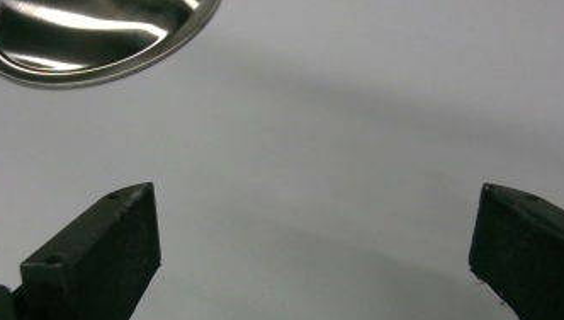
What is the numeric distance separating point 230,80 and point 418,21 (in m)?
0.10

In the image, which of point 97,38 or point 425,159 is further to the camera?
point 97,38

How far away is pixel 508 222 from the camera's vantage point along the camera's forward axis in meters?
0.08

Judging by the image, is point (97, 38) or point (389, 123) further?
point (97, 38)

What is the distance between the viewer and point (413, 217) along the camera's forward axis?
13.1 cm

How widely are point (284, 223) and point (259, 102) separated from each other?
0.06m

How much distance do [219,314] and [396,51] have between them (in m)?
0.14

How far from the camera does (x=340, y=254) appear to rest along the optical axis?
4.95 inches

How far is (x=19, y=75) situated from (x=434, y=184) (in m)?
0.20

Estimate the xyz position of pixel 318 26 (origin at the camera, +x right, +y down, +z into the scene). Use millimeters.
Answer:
(19, -68, 191)

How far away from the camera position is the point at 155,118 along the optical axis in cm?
16.7

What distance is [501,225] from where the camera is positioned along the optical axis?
78 mm

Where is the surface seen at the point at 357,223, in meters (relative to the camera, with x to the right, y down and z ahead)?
(0.027, 0.023, 0.131)

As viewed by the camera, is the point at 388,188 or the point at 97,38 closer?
the point at 388,188

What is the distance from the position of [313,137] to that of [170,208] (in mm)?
64

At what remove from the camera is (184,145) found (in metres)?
0.16

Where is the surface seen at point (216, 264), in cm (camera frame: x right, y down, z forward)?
(-2.3, 3.7, 12.7)

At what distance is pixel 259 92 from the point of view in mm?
170

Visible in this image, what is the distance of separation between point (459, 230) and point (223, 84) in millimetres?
118

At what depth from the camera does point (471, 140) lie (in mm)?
146

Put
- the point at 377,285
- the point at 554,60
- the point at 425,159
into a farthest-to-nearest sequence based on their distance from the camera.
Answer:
1. the point at 554,60
2. the point at 425,159
3. the point at 377,285

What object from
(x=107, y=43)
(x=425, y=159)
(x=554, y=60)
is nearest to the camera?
(x=425, y=159)

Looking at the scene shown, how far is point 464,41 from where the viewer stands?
176 millimetres
